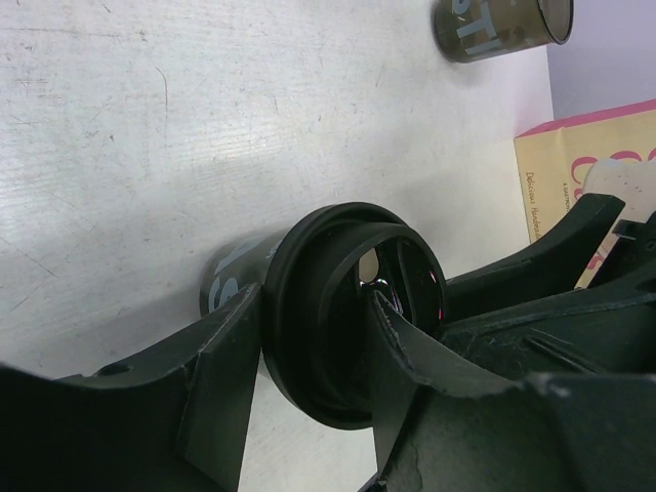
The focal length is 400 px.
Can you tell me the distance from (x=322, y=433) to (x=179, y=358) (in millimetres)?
220

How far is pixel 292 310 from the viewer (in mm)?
138

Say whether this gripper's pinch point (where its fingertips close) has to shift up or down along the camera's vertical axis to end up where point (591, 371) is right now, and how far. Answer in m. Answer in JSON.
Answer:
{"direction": "down", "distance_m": 0.029}

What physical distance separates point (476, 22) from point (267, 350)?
0.326 metres

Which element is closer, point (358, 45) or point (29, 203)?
point (29, 203)

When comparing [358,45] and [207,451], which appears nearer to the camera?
[207,451]

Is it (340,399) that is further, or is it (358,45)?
(358,45)

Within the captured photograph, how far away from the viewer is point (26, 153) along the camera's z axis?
16.2 cm

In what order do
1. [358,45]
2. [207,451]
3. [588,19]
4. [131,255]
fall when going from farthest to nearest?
1. [588,19]
2. [358,45]
3. [131,255]
4. [207,451]

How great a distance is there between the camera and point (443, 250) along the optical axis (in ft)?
1.228

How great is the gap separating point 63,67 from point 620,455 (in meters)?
0.217

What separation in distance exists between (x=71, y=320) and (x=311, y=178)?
15.7cm

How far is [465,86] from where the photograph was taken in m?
0.404

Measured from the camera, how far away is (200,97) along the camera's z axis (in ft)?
0.700

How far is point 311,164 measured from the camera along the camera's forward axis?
0.871ft

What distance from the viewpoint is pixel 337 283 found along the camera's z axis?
0.439ft

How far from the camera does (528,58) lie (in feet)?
1.687

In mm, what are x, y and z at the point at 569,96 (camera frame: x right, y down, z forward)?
(369, -233, 604)

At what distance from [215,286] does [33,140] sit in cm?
9.9

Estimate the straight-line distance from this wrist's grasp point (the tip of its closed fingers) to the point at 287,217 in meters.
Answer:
0.112

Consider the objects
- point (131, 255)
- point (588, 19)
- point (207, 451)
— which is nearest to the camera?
point (207, 451)

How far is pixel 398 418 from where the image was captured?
0.236ft

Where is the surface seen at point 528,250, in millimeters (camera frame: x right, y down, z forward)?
(108, 0, 213)

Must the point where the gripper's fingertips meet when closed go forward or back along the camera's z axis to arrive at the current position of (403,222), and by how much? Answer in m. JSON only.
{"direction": "forward", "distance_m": 0.027}

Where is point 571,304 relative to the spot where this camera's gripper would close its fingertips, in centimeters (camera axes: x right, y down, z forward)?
(10.0, 0.4, 0.5)

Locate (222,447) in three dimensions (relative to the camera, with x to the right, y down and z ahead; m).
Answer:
(-0.024, 0.046, 0.094)
